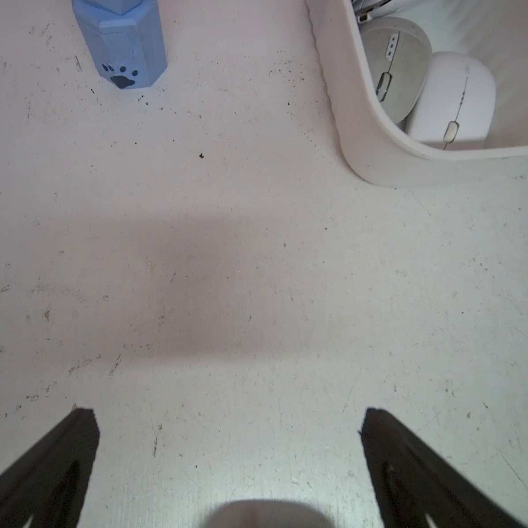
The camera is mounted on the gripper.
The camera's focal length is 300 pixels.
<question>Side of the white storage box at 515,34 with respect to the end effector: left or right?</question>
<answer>right</answer>
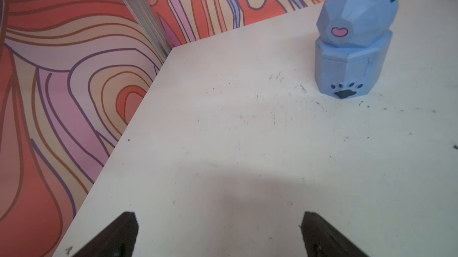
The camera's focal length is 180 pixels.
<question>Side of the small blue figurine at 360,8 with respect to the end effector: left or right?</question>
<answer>right</answer>
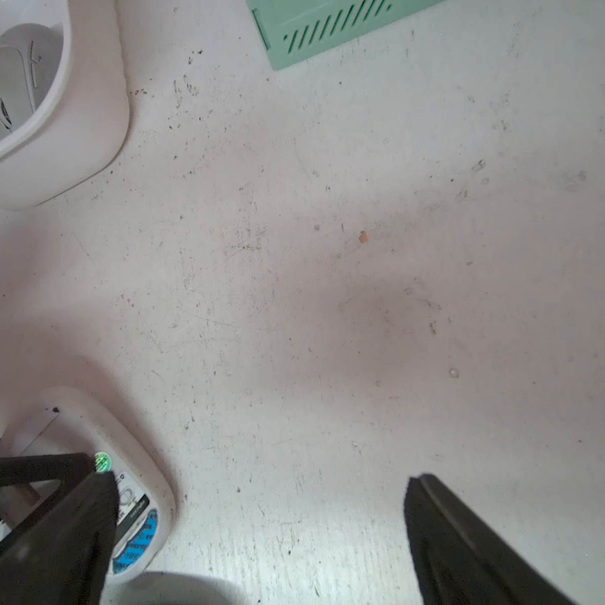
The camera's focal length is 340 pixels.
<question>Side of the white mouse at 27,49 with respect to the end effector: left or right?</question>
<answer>left</answer>
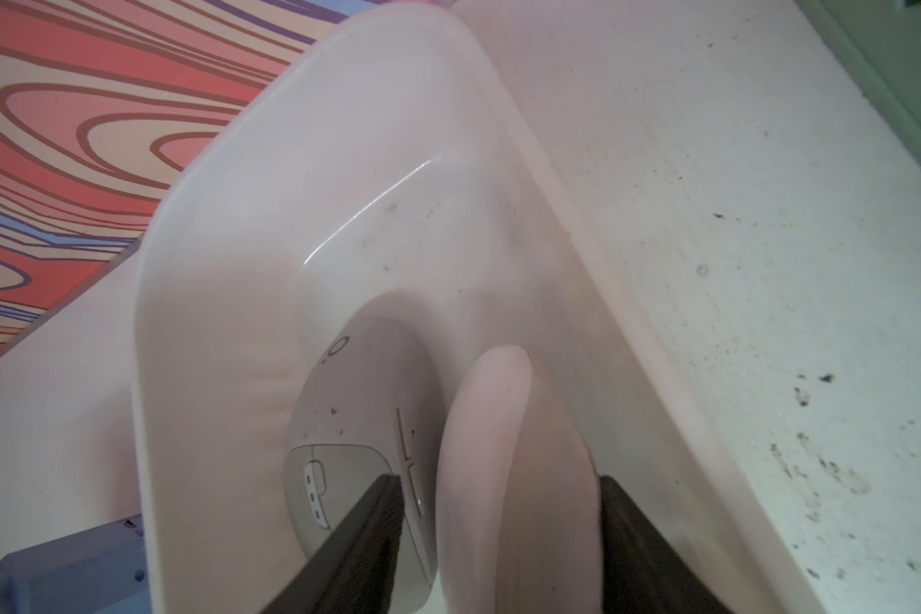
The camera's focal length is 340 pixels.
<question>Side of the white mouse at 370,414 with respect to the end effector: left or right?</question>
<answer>left</answer>
